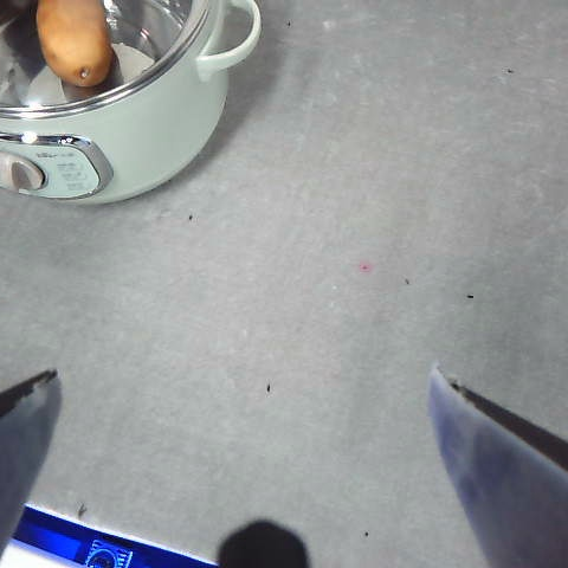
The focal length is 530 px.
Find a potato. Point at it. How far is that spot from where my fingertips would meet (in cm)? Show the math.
Where the fingertips would meet: at (255, 385), depth ≈ 13.4 cm
Potato: at (73, 34), depth ≈ 40.5 cm
Forward = object depth - fingertip depth = 40.5 - 13.4 = 27.1 cm
Right of the fingertips ≈ -13.7 cm
Down from the fingertips ≈ -21.3 cm
Distance = √(forward² + right² + down²) = √(27.1² + (-13.7)² + (-21.3)²) = 37.1 cm
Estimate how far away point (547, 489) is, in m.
0.092
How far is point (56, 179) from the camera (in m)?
0.397
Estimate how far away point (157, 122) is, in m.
0.391
